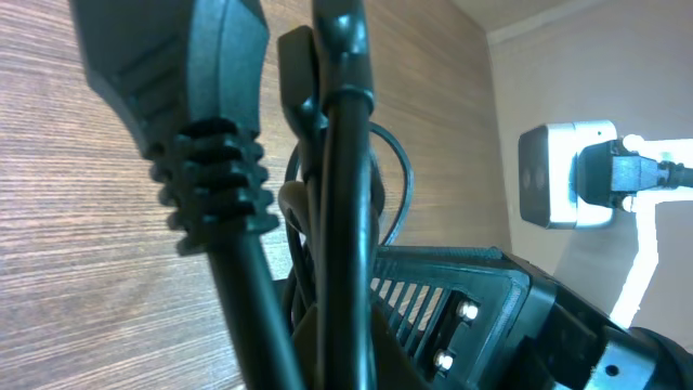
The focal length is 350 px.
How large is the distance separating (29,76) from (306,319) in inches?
9.42

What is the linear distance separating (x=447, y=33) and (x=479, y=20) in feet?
0.510

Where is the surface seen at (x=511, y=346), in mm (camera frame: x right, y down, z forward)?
(57, 52, 121)

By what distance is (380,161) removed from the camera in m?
0.449

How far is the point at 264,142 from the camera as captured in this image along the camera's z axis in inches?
12.72

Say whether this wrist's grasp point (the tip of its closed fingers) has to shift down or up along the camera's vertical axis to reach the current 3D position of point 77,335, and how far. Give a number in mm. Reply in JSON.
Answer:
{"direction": "down", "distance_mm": 50}

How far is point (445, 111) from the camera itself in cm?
60.1

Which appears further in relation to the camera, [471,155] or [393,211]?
[471,155]

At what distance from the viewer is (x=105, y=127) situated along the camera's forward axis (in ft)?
0.758

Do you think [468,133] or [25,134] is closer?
[25,134]

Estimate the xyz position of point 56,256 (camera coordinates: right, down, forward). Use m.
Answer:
(-0.172, 0.036, 0.206)

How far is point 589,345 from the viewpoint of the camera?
0.329ft

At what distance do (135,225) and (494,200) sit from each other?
65.9 cm

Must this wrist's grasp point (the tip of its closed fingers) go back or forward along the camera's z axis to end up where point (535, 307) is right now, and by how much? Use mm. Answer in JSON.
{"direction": "forward", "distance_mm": 24}

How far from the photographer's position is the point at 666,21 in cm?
59.9

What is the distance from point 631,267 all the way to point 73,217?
28.1 cm

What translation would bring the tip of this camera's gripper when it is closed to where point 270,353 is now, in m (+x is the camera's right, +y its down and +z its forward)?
(-0.010, -0.012, -0.046)

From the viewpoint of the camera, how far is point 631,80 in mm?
630

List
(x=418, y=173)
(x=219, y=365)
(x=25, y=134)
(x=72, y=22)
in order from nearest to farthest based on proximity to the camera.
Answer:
(x=25, y=134) < (x=72, y=22) < (x=219, y=365) < (x=418, y=173)

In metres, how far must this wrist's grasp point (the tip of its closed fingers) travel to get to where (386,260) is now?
0.047

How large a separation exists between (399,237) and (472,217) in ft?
0.782

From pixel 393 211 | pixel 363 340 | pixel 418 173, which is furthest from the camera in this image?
pixel 418 173

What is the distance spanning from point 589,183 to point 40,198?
278 mm

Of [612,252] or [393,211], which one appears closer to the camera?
[612,252]

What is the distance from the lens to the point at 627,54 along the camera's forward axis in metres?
0.633

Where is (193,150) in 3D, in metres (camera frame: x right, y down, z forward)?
(-0.022, -0.007, 0.050)

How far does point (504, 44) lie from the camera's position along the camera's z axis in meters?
0.773
